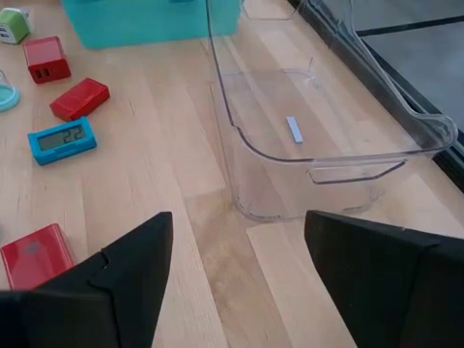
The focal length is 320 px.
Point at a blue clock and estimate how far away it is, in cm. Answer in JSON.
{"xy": [63, 140], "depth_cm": 33.3}
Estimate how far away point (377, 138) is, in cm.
37.4
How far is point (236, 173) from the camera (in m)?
0.333
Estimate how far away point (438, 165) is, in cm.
35.4
